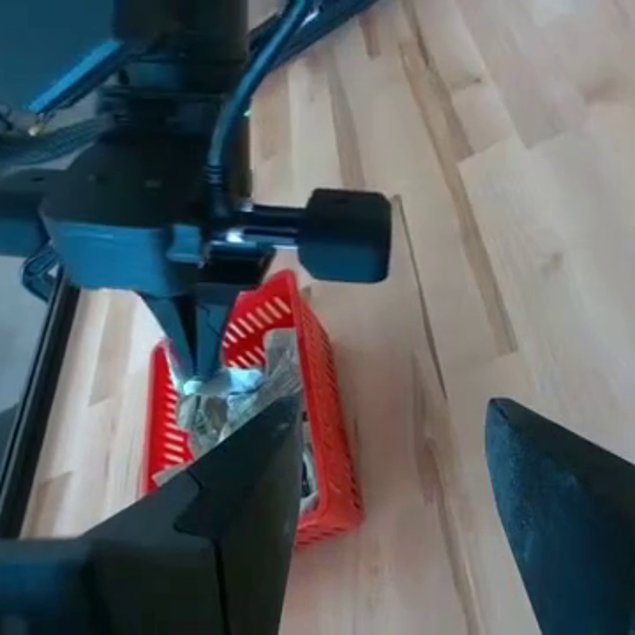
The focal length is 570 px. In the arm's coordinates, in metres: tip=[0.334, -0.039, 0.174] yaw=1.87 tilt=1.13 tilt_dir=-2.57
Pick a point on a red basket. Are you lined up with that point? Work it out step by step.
Red basket: at (270, 309)
Going straight down, the gripper lands at: (582, 616)
Offset right in the image ≈ -0.130 m
Offset up in the image ≈ 0.177 m
Image right, in the arm's axes = (cos(yaw), sin(yaw)) = (cos(1.87), sin(1.87)) = (-0.295, 0.956)
Image up, in the arm's axes = (-sin(yaw), cos(yaw)) = (-0.956, -0.295)
Move = offset right × image right + offset up × image up = -0.130 × (-0.295, 0.956) + 0.177 × (-0.956, -0.295) = (-0.131, -0.176) m
Target = tip + move = (0.334, -0.039) + (-0.131, -0.176) = (0.203, -0.215) m
Length of the move = √((-0.131)² + (-0.176)²) = 0.219 m
Lined up (within 0.02 m)? 0.219 ≥ 0.02, so no
